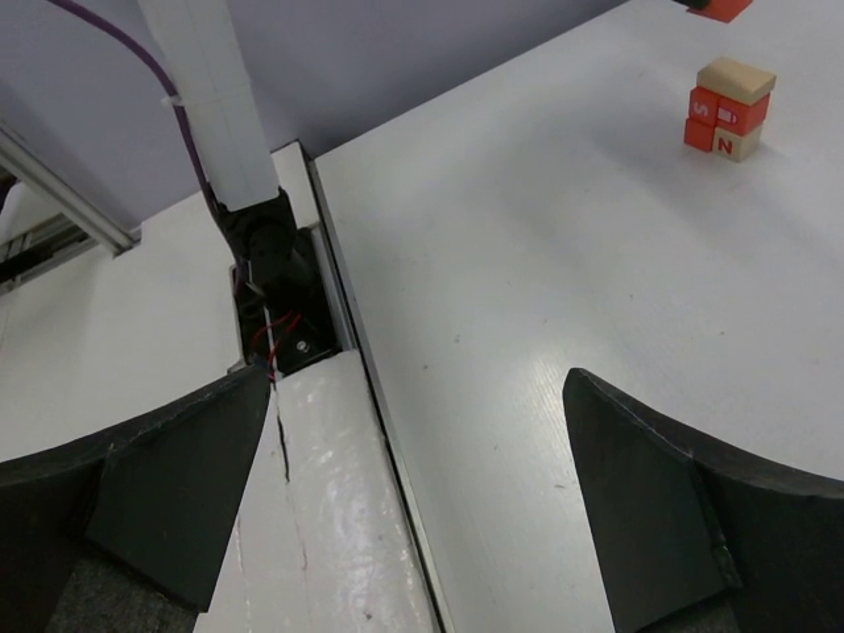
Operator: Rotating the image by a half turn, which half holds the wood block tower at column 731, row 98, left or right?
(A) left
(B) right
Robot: A
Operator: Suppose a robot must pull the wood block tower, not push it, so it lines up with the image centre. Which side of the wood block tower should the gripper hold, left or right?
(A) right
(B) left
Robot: B
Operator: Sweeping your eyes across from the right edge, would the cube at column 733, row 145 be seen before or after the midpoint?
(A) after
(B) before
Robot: B
